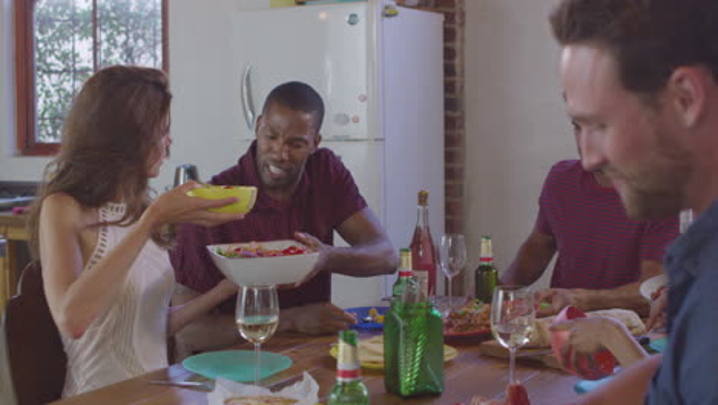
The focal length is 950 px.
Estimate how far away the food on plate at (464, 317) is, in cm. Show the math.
Endpoints: (444, 320), (490, 320)
Physical span ≈ 10.3 cm
Span in pixels = 490 - 444 = 46 px
Depth = focal length * physical span / span in pixels = 950 * 10.3 / 46 = 212.7 cm
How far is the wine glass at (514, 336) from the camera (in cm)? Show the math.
Endpoints: (512, 287), (512, 383)
Physical span ≈ 16.4 cm
Span in pixels = 383 - 287 = 96 px
Depth = focal length * physical span / span in pixels = 950 * 16.4 / 96 = 162.3 cm
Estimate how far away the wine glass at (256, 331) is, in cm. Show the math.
Endpoints: (256, 286), (256, 384)
Physical span ≈ 17.1 cm
Span in pixels = 384 - 286 = 98 px
Depth = focal length * physical span / span in pixels = 950 * 17.1 / 98 = 165.8 cm
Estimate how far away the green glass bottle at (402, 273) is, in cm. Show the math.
Endpoints: (408, 247), (397, 298)
Physical span ≈ 10.4 cm
Span in pixels = sqrt((408 - 397)^2 + (298 - 247)^2) = 52 px
Depth = focal length * physical span / span in pixels = 950 * 10.4 / 52 = 190.0 cm
